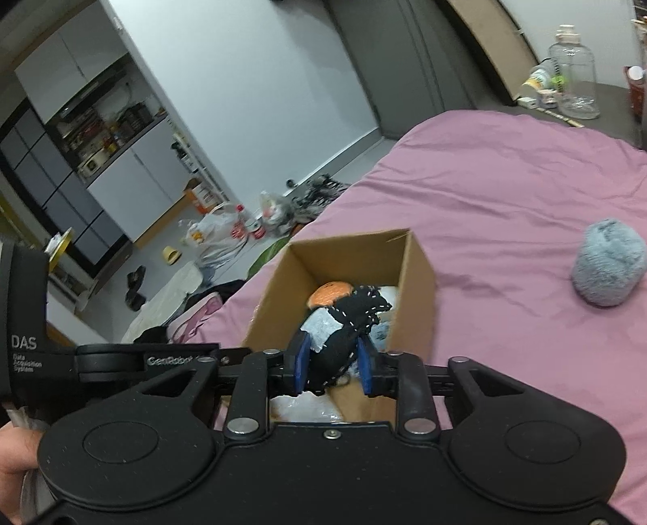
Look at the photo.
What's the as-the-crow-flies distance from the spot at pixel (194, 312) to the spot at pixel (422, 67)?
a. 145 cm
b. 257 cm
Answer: a. 145 cm
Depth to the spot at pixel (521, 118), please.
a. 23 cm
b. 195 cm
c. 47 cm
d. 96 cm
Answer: c. 47 cm
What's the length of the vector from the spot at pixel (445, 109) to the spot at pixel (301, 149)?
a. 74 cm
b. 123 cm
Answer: a. 74 cm
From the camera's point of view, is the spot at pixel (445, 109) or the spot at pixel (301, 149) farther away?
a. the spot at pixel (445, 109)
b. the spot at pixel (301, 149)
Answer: b. the spot at pixel (301, 149)
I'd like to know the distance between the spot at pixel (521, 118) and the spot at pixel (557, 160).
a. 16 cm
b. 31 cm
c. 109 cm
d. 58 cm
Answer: a. 16 cm
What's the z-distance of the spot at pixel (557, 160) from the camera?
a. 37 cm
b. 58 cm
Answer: a. 37 cm
